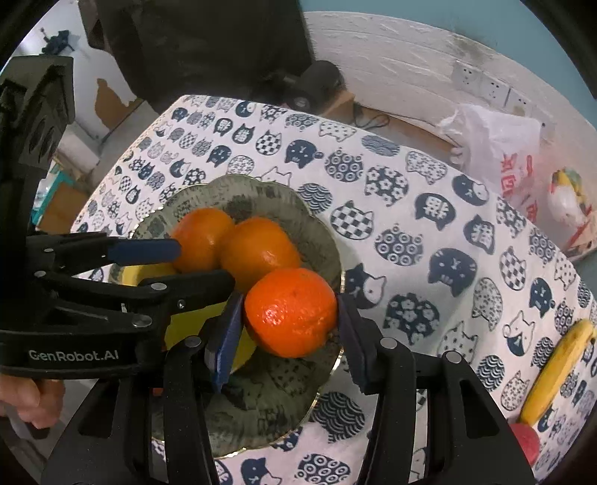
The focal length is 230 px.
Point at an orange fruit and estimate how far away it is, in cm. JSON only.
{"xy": [291, 305], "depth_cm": 10.0}
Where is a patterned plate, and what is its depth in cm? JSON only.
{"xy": [272, 393], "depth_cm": 15.7}
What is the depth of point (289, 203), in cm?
18.0
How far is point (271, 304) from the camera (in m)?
0.102
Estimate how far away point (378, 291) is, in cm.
16.5
